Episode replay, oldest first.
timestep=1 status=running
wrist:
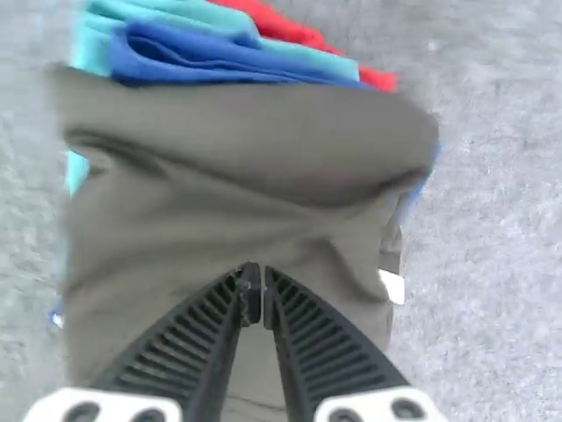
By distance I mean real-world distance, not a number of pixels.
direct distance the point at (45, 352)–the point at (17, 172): 0.10 meters.
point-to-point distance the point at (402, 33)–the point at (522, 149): 0.11 meters.
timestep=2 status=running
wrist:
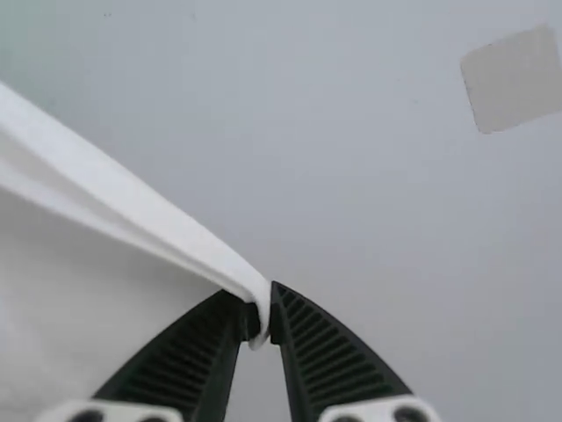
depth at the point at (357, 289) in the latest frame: 0.34 meters.
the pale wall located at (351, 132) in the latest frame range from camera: 0.32 meters.
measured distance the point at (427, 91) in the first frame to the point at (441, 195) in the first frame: 0.07 meters.
